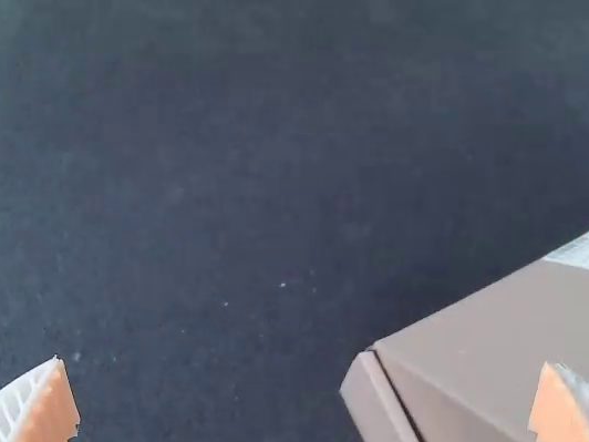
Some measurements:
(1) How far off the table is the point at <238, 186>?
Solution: 0.0 cm
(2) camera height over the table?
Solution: 33.4 cm
